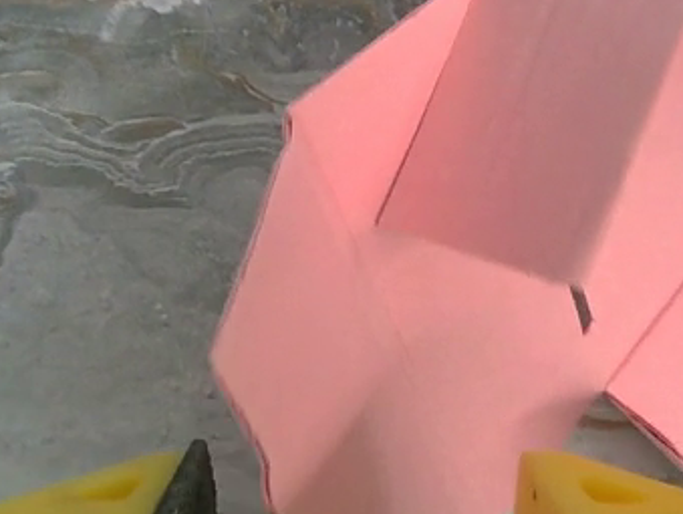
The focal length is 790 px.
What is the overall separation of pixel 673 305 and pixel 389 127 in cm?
11.0

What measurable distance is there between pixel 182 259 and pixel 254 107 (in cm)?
4.0

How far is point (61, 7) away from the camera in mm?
179

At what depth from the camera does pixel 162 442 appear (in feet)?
0.502

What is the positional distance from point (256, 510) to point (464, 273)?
0.204ft

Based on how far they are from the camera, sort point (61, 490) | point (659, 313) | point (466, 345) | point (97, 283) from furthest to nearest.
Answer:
point (659, 313) > point (97, 283) > point (466, 345) > point (61, 490)

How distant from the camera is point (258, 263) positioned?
91mm

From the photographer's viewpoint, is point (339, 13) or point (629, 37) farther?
point (339, 13)

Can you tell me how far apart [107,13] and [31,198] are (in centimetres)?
4.9

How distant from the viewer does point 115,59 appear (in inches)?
6.99

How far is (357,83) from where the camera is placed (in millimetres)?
101

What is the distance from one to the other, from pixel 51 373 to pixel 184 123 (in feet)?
0.198

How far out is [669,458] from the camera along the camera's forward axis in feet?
0.576

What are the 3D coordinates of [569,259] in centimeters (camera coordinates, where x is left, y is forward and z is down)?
(-2.7, 9.4, 0.0)

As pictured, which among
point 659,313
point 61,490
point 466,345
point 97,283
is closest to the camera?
point 61,490

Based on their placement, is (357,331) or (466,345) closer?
(357,331)

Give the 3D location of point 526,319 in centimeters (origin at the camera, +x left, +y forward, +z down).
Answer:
(-3.5, 14.9, 1.1)

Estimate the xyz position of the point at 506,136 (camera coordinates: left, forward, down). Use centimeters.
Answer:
(-2.2, 10.3, -1.6)

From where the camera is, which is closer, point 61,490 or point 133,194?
point 61,490

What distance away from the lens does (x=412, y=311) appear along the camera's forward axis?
12.2 cm

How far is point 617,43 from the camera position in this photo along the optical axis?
0.316 ft

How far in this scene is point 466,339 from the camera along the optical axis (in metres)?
0.135

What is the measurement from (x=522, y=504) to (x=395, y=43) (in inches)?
2.35
